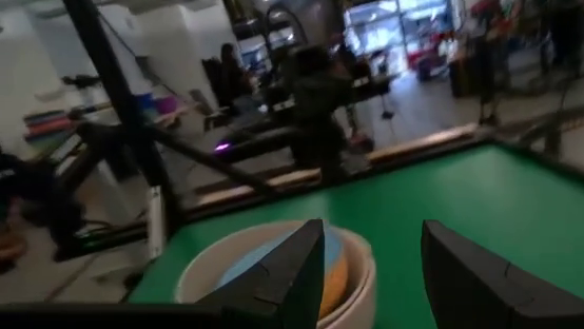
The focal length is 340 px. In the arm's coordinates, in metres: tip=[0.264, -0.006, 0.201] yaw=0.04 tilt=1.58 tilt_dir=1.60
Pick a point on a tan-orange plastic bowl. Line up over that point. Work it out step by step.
Tan-orange plastic bowl: pixel (332, 282)
Going straight down, the gripper lands: below the picture
Offset right in the picture ≈ -0.048 m
Offset up in the picture ≈ 0.136 m
Picture right, in the arm's axes = (cos(yaw), sin(yaw)) = (cos(0.04), sin(0.04)) = (0.999, 0.040)
Picture up, in the arm's axes = (-sin(yaw), cos(yaw)) = (-0.040, 0.999)
Move = offset right · picture right + offset up · picture up = -0.048 · (0.999, 0.040) + 0.136 · (-0.040, 0.999) = (-0.053, 0.134) m
Target = tip + move = (0.264, -0.006) + (-0.053, 0.134) = (0.211, 0.128) m
Length of the move = √((-0.053)² + 0.134²) = 0.144 m
Already lined up (within 0.02 m)? 0.144 ≥ 0.02, so no
